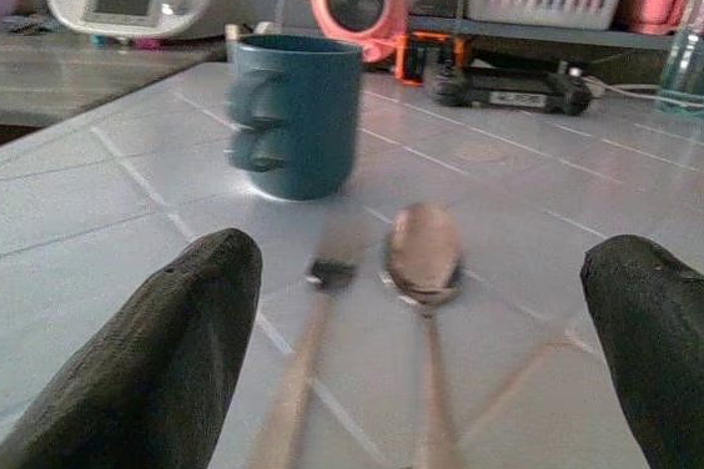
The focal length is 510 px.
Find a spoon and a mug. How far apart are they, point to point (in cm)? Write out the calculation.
Spoon: at (422, 260), depth ≈ 23.1 cm
Mug: at (292, 115), depth ≈ 27.2 cm
Gap in the image plane ≈ 10.0 cm
Depth gap = 27.2 − 23.1 = 4.1 cm
Total distance = √(gap in the image plane² + depth gap²) = √(10.0² + 4.1²) = 10.8 cm
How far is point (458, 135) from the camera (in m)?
0.474
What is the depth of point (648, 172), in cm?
41.9
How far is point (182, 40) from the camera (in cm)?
82.8
